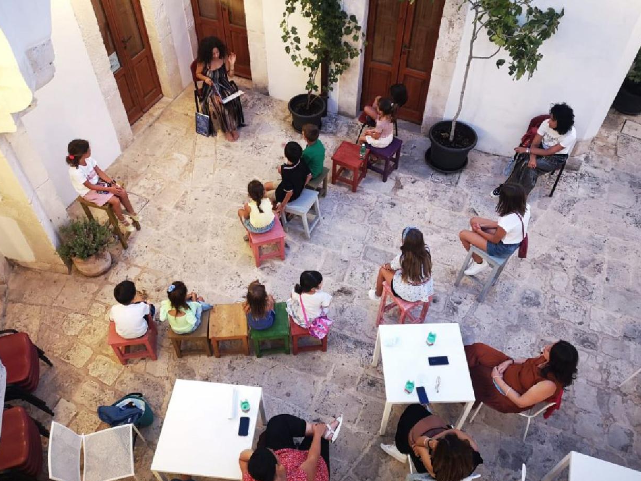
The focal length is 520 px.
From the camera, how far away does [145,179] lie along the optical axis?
706cm

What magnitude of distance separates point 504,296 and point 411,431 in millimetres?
2351

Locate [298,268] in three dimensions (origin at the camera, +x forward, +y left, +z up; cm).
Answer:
(604, 26, -33)

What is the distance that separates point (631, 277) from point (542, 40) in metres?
2.91

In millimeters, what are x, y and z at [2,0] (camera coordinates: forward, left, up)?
(3710, 2276, 1720)

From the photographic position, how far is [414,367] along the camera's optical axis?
4.46 metres

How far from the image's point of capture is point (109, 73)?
669cm

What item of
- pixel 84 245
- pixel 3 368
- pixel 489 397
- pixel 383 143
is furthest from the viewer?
pixel 383 143

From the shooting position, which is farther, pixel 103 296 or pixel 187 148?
pixel 187 148

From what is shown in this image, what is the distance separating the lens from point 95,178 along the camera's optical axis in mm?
5879

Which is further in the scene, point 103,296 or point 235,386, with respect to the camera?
point 103,296

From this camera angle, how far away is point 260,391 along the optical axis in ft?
14.1

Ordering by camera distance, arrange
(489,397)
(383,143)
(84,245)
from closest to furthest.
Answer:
1. (489,397)
2. (84,245)
3. (383,143)

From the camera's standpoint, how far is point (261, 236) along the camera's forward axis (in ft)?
18.8

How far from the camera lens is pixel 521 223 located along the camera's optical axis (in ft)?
16.6

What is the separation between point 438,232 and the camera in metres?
6.46

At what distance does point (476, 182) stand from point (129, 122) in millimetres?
5079

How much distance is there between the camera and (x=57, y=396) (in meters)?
5.02

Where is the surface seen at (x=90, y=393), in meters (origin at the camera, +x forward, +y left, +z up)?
(5.03, 2.23, -1.49)

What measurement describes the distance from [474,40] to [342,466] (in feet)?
16.3

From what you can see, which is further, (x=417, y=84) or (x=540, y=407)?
(x=417, y=84)

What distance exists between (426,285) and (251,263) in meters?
2.17

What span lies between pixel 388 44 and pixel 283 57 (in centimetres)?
160
